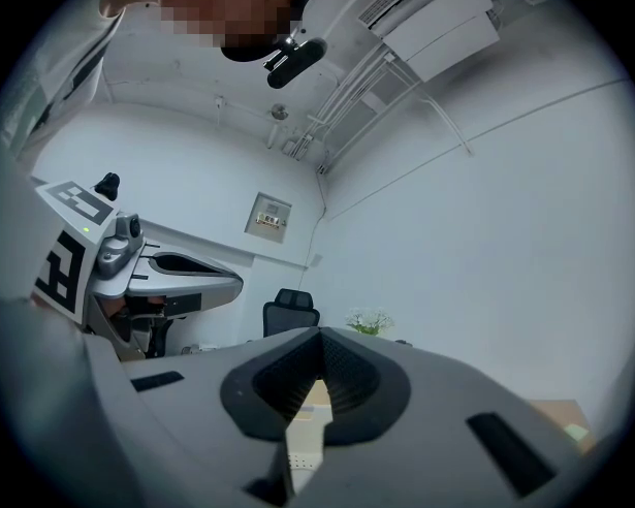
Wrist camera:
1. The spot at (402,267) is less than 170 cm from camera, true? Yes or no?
yes
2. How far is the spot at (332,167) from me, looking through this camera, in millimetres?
About 2133 mm.
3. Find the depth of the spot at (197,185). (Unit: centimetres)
144.5 cm, roughly.
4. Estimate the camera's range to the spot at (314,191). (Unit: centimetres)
Close to 216.2 cm.
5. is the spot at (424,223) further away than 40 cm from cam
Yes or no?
yes
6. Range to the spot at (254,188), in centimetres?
It's 176.1 cm away.
